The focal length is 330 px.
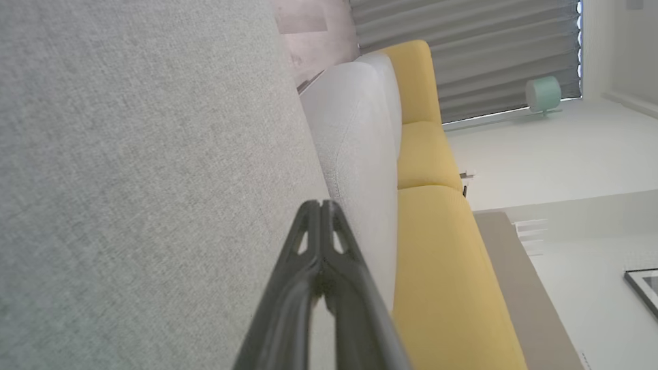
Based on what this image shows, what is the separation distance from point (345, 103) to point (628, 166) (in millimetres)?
2010

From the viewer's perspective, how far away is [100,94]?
0.131m

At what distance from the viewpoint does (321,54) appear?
6.401ft

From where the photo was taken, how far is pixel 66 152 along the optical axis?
0.115 metres

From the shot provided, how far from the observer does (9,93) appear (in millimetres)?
100

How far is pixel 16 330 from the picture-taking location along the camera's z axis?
0.094m

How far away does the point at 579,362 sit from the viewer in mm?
1035

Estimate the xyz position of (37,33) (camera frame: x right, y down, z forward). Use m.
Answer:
(-0.104, -0.054, 0.111)

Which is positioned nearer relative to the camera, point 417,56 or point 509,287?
point 509,287

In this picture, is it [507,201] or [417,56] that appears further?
[417,56]

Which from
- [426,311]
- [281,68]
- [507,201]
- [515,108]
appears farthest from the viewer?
[515,108]

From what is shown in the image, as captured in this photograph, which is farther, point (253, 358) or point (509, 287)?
point (509, 287)

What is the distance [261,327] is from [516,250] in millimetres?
1780

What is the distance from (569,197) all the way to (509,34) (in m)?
2.016

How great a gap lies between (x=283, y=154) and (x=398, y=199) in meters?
1.414

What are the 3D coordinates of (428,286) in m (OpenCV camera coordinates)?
(0.315, 0.321, 1.059)

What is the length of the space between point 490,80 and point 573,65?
737 mm

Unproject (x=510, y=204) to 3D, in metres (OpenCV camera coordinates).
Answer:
(1.031, 0.112, 1.910)

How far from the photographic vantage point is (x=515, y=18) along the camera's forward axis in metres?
3.068

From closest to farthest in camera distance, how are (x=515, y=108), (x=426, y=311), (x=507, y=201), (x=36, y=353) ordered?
(x=36, y=353)
(x=426, y=311)
(x=507, y=201)
(x=515, y=108)

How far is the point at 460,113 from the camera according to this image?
11.530 feet

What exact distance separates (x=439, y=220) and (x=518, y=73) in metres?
2.628

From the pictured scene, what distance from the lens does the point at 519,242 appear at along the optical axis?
161.7 cm
